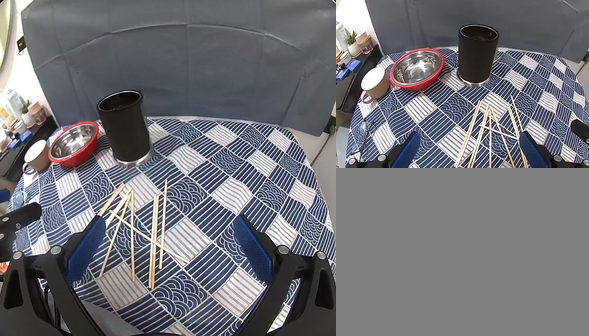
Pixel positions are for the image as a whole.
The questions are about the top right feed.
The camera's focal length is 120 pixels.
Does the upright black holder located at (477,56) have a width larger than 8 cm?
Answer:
Yes
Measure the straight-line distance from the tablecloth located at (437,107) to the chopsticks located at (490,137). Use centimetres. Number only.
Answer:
16.6
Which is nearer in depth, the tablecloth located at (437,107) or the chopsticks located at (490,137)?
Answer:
chopsticks
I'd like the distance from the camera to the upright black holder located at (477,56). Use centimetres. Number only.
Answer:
29.8
